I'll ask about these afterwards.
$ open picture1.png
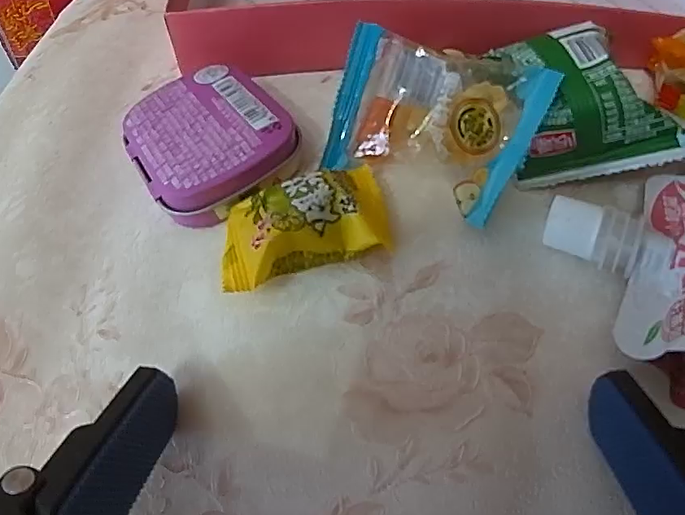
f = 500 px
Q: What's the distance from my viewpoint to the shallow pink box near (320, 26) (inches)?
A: Roughly 6 inches.
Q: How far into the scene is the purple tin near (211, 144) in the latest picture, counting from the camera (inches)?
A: Roughly 5 inches.
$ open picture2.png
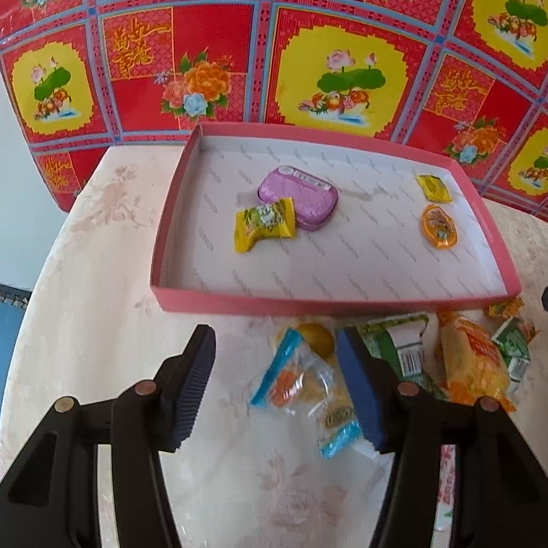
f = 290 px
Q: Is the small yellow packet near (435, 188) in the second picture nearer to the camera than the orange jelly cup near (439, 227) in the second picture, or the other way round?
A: The orange jelly cup.
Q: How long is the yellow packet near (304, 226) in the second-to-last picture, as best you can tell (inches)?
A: Roughly 2 inches.
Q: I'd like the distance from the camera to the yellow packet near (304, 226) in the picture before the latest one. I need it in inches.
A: Roughly 5 inches.
